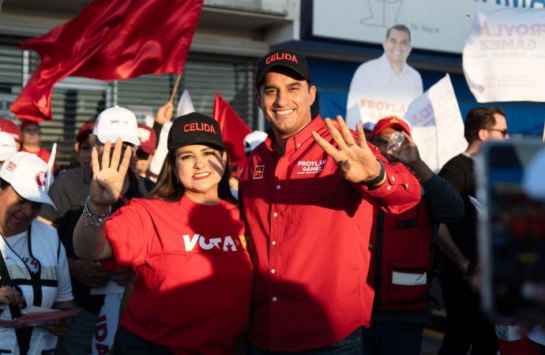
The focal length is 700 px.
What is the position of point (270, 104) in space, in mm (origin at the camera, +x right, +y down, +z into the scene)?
(-10, -366, 3492)

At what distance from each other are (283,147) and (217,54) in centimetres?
836

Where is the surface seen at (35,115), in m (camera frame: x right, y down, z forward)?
(-2.20, -0.58, 6.50)

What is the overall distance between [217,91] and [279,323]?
8.90m

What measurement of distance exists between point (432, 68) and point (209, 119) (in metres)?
9.96

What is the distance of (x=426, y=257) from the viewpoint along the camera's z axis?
15.3 feet

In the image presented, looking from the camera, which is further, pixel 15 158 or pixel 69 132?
pixel 69 132

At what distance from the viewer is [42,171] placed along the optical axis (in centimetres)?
412

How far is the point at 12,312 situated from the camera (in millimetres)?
3809

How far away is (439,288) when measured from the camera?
28.0 feet

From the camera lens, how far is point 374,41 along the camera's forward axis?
36.1 feet

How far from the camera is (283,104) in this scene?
3.43m

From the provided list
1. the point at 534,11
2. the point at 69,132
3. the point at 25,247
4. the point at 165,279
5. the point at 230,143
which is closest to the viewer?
the point at 165,279

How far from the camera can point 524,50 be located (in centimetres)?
613

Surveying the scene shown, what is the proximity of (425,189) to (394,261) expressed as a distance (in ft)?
2.49

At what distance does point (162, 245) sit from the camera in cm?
334

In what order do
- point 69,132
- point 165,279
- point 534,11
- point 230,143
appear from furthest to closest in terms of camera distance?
point 69,132 > point 230,143 > point 534,11 > point 165,279

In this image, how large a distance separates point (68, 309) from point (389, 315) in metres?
2.01

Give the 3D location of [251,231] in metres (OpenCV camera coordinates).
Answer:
(-0.10, 0.27, 3.42)

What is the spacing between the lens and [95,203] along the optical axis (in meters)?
2.91

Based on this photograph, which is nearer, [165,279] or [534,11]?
[165,279]

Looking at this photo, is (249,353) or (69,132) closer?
(249,353)

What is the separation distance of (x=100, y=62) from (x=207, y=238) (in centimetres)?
391
